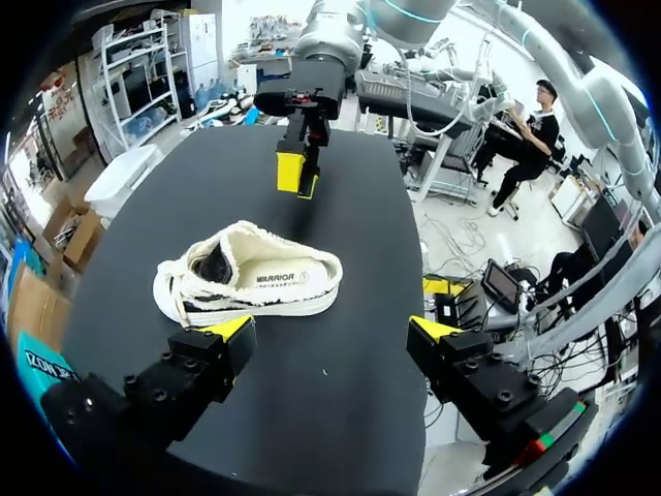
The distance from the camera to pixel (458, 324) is 36.2 in.
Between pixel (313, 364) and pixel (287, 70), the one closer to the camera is pixel (313, 364).
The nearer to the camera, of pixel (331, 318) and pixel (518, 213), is pixel (331, 318).
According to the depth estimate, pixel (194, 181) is 16.4 in from the camera.
